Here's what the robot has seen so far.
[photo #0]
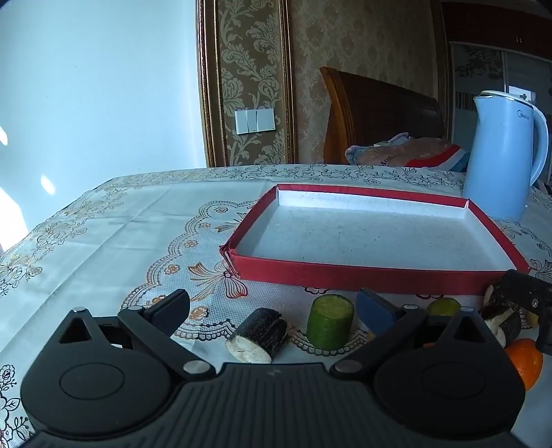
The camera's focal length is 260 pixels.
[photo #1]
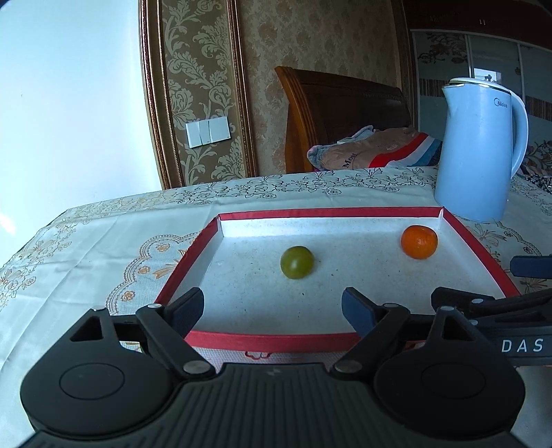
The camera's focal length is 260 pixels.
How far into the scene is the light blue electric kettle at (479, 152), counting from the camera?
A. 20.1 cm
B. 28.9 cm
B. 28.9 cm

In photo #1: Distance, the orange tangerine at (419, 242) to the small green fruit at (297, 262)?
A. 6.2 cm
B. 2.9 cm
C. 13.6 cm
C. 13.6 cm

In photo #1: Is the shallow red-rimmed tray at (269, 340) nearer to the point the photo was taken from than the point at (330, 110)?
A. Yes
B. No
A. Yes

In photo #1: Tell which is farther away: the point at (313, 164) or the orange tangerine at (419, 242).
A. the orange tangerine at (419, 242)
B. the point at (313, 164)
B. the point at (313, 164)

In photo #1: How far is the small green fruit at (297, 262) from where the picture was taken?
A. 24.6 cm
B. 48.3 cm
A. 24.6 cm

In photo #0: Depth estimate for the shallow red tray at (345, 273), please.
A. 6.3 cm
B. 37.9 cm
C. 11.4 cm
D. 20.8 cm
D. 20.8 cm

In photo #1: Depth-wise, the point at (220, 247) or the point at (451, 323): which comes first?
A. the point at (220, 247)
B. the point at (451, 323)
B. the point at (451, 323)

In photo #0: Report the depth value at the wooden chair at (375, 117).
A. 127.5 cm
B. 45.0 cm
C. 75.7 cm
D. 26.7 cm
A. 127.5 cm

